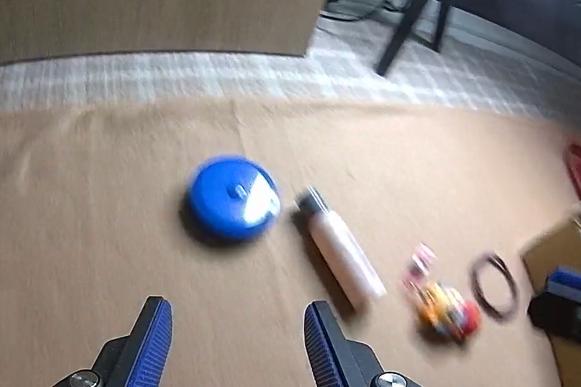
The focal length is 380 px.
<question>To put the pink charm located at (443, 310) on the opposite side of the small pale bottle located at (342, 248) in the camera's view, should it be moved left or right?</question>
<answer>left</answer>
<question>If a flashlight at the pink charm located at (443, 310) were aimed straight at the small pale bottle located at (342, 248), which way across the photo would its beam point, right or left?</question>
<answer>left</answer>
